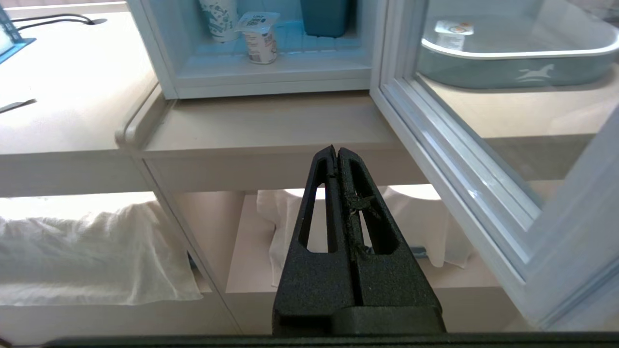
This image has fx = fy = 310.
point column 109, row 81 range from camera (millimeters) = 620
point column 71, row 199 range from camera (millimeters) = 817
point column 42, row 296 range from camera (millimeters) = 836
